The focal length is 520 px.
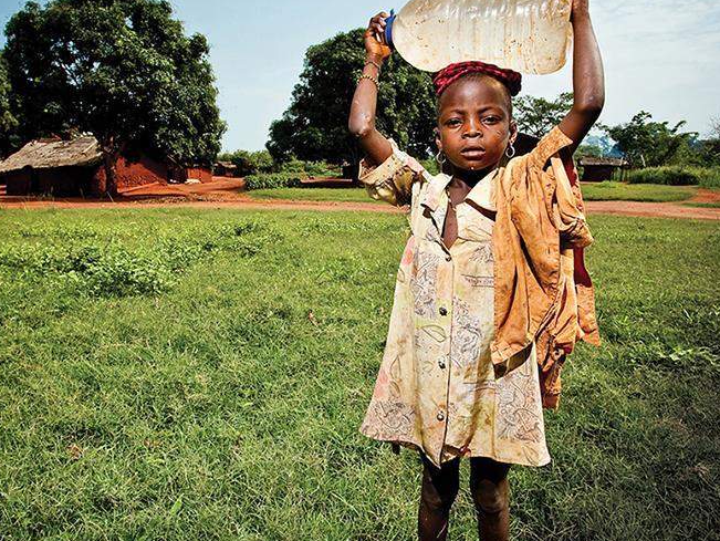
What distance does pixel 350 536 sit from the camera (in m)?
2.24

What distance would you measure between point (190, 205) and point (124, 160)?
13.3m

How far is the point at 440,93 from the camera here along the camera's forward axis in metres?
1.70

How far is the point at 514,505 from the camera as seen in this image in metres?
2.47

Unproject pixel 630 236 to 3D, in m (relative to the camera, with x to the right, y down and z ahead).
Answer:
(5.96, -0.75, 11.18)

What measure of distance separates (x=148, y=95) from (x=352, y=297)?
21076 mm

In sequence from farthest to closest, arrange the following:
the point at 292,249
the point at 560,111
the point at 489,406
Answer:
the point at 560,111
the point at 292,249
the point at 489,406

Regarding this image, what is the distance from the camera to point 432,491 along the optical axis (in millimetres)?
1820

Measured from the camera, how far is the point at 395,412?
1.81 metres

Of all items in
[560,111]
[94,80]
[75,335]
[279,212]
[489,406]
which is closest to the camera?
[489,406]

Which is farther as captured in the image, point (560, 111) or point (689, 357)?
point (560, 111)

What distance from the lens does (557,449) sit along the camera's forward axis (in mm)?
2908

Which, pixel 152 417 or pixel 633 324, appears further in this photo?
pixel 633 324

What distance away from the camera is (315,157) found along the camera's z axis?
35977mm

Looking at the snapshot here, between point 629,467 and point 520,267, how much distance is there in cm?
186

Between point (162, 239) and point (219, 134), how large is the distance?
18091mm

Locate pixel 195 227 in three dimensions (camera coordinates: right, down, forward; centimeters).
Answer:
(-373, -97, 1193)

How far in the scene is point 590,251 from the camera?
9.27 metres

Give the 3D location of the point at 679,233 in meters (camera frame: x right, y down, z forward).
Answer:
(7.48, -0.85, 11.85)

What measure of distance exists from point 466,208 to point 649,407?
103 inches

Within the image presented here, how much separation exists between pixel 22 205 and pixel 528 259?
24.9m

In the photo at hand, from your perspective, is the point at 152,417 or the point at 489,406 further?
the point at 152,417

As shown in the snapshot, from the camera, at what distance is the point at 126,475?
270 cm
